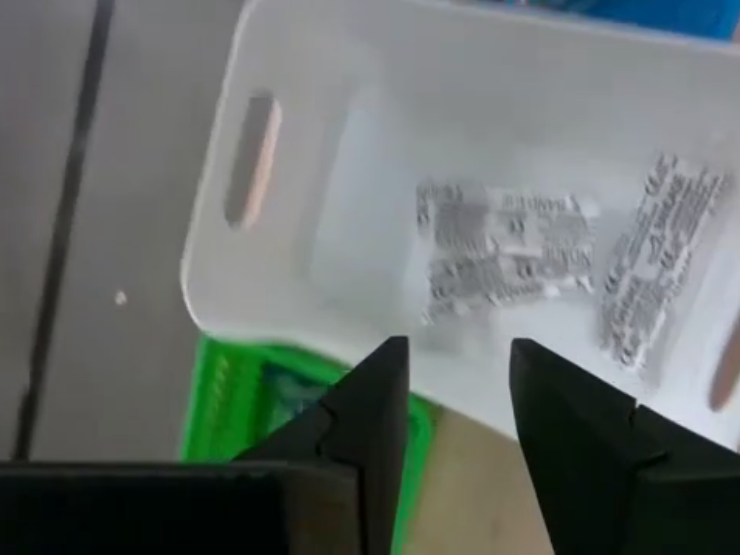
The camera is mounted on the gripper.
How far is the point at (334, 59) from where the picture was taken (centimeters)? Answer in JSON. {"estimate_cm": 22.0}
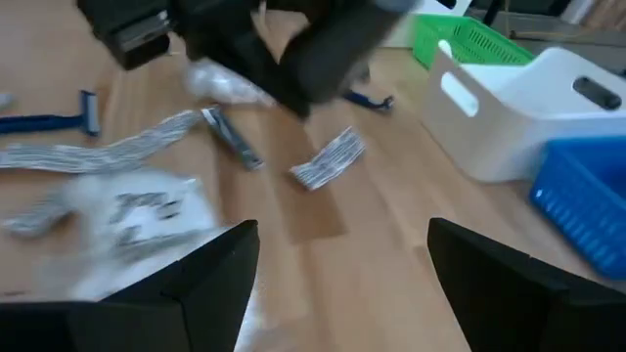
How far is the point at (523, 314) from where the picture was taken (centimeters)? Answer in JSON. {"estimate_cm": 6.4}
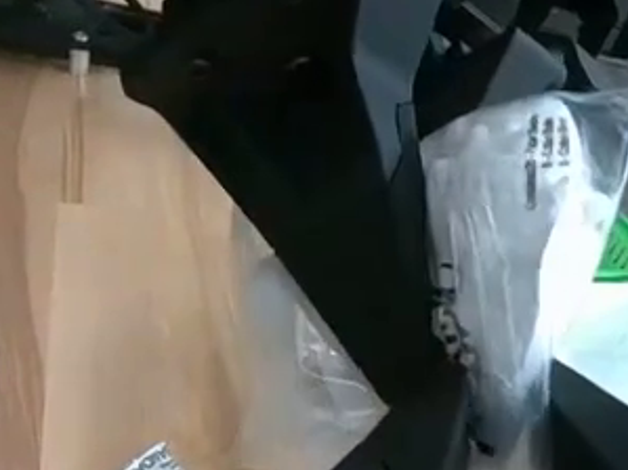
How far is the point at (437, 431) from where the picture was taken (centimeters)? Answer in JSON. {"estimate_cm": 7.5}
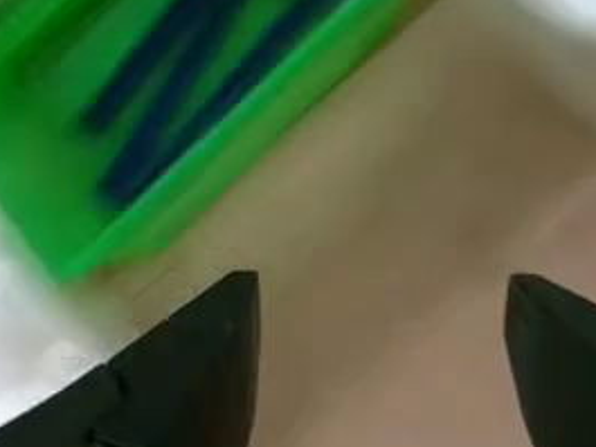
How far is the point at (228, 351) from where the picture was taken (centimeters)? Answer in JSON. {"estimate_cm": 8.5}
